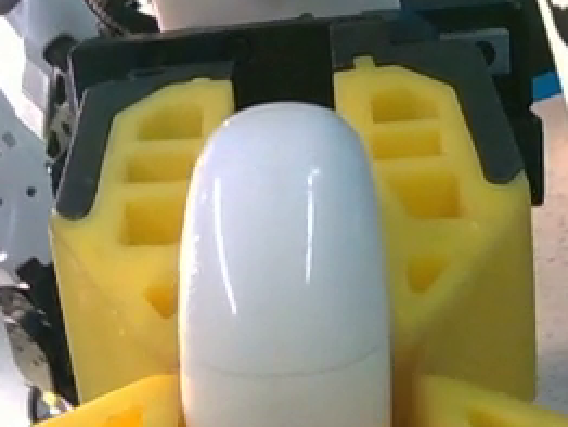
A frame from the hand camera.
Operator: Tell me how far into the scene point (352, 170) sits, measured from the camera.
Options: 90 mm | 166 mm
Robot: 90 mm
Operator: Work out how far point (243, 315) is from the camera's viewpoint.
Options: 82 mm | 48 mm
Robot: 82 mm
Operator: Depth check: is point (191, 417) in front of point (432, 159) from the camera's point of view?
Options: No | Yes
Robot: Yes
